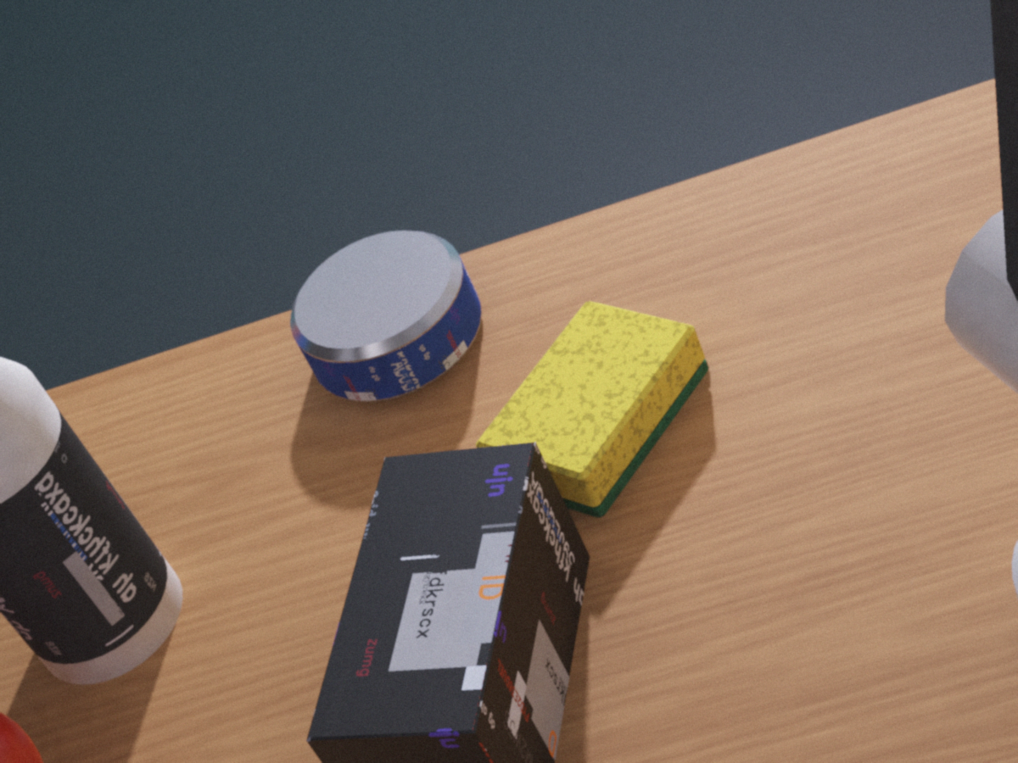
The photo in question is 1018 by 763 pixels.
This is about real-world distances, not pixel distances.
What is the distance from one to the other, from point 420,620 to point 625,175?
1.529 meters

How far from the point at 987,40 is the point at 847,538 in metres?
1.512

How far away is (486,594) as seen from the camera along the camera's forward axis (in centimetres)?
65.6

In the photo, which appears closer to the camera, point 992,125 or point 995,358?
point 995,358

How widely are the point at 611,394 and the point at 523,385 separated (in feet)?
0.137

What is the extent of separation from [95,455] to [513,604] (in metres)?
0.311

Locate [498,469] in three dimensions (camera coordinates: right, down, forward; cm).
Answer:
(-0.4, 3.3, 69.8)

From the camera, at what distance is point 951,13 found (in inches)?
84.88

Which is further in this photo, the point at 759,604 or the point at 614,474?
the point at 614,474

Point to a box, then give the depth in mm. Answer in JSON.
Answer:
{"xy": [456, 615], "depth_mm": 654}

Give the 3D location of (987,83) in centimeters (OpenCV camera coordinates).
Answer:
(22.3, -13.9, 87.2)

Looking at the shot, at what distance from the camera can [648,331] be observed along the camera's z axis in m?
0.789

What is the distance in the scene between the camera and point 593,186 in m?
2.150

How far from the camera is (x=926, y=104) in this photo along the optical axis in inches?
34.48

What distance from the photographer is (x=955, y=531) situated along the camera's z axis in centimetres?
69.8

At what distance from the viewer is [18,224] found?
2.503 metres

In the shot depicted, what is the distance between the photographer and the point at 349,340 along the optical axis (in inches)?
32.99

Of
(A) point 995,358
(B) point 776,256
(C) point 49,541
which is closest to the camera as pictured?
(A) point 995,358
